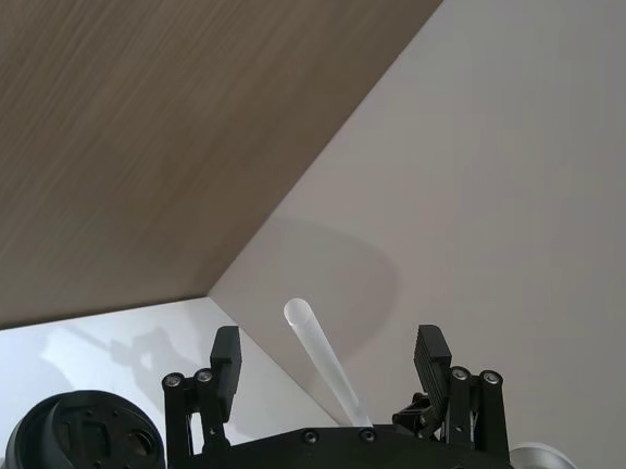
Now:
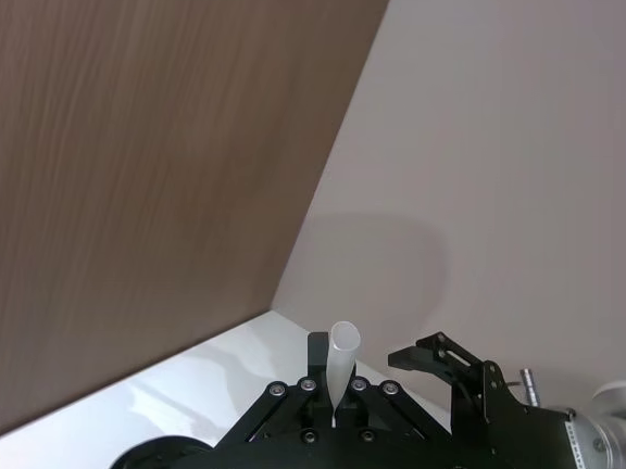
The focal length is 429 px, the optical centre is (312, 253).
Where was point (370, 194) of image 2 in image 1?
[340, 211]
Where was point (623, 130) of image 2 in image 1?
[578, 223]
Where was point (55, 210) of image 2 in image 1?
[46, 113]
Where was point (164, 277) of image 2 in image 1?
[123, 227]
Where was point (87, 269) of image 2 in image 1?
[52, 190]
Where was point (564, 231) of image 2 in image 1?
[506, 297]
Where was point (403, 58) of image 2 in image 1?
[410, 95]
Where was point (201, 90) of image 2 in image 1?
[231, 50]
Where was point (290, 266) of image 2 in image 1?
[241, 258]
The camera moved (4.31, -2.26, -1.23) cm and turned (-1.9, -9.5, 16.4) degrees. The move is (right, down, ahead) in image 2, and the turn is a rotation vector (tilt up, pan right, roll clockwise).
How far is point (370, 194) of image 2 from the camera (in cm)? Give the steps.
Same point in image 1: (340, 211)
Lens distortion: small
Corrected for the turn = (340, 211) rotated by (1.9, 9.5, -16.4) degrees = (397, 179)
Parallax in x = 397 - 370 = 27 px
Pixels from centre = 397 - 312 = 85 px
Depth = (focal length * move right - pixels from centre * move ahead) / parallax = (429 * 4.31 - 85 * (-1.23)) / 27 = (1848.99 - (-104.55)) / 27 = 1953.54 / 27 = 72.4 cm
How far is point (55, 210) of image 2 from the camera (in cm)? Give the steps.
Same point in image 1: (46, 113)
Lens distortion: small
Corrected for the turn = (46, 113) rotated by (1.9, 9.5, -16.4) degrees = (106, 175)
Parallax in x = 106 - 55 = 51 px
Pixels from centre = 106 - 312 = -206 px
Depth = (focal length * move right - pixels from centre * move ahead) / parallax = (429 * 4.31 - (-206) * (-1.23)) / 51 = (1848.99 - 253.38) / 51 = 1595.61 / 51 = 31.3 cm
